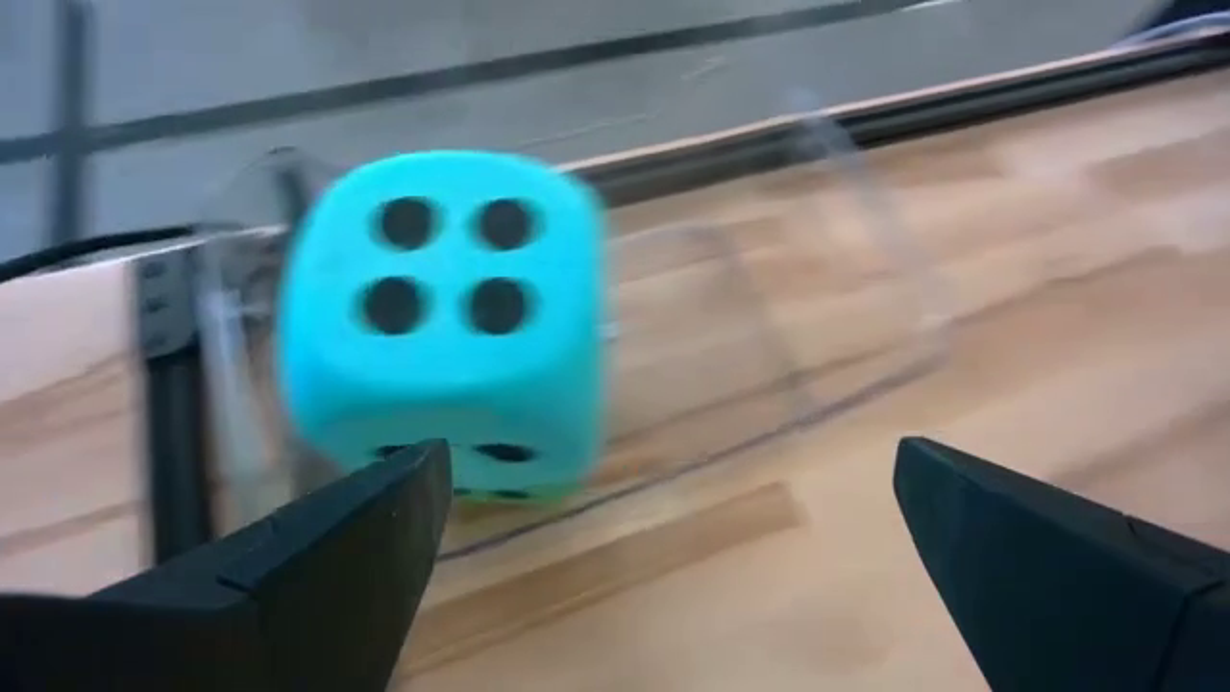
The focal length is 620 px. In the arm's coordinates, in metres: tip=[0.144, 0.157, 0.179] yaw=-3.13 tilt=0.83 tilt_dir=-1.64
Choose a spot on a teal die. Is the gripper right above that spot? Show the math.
Teal die: at (442, 316)
Where the gripper would land: (606, 590)
Gap right in the picture ≈ -0.053 m
Gap up in the picture ≈ 0.049 m
Picture right, in the arm's axes = (cos(yaw), sin(yaw)) = (cos(-3.13), sin(-3.13)) = (-1.000, -0.012)
Picture up, in the arm's axes = (-sin(yaw), cos(yaw)) = (0.012, -1.000)
Move = gap right · picture right + gap up · picture up = -0.053 · (-1.000, -0.012) + 0.049 · (0.012, -1.000) = (0.054, -0.048) m
Goal = tip + move = (0.144, 0.157) + (0.054, -0.048) = (0.198, 0.109) m
Length of the move = √(0.054² + (-0.048)²) = 0.072 m
Lined up (within 0.02 m)? 0.072 ≥ 0.02, so no
